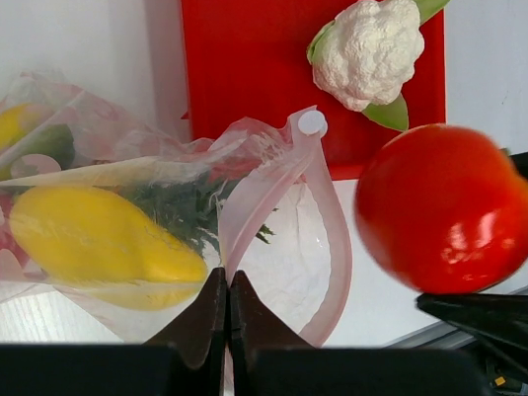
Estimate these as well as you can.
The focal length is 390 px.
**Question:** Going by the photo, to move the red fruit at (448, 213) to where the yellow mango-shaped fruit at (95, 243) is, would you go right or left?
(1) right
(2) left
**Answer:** (2) left

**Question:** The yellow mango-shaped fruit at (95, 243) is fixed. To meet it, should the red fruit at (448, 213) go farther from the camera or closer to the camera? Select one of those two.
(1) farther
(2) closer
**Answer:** (1) farther

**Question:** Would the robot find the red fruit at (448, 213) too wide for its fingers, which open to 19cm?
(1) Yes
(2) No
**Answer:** (2) No

